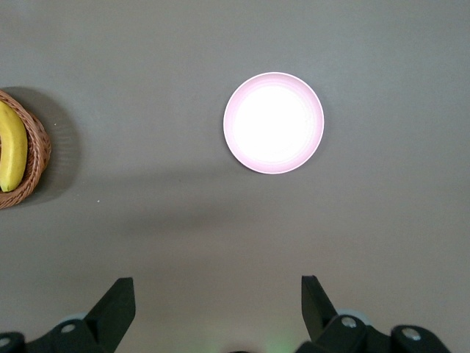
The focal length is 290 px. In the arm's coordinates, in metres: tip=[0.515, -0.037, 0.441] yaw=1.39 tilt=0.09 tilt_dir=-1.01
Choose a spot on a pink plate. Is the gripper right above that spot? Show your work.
Pink plate: at (273, 123)
Going straight down, the gripper lands at: (242, 169)
Offset right in the picture ≈ 0.063 m
Offset up in the picture ≈ 0.094 m
Picture right, in the arm's axes = (cos(yaw), sin(yaw)) = (cos(1.39), sin(1.39)) = (0.180, 0.984)
Picture up, in the arm's axes = (-sin(yaw), cos(yaw)) = (-0.984, 0.180)
Move = offset right × picture right + offset up × picture up = 0.063 × (0.180, 0.984) + 0.094 × (-0.984, 0.180) = (-0.081, 0.079) m
New position = tip + move = (0.515, -0.037) + (-0.081, 0.079) = (0.434, 0.042) m
Length of the move = √((-0.081)² + 0.079²) = 0.113 m
Lined up (within 0.02 m)? 0.113 ≥ 0.02, so no
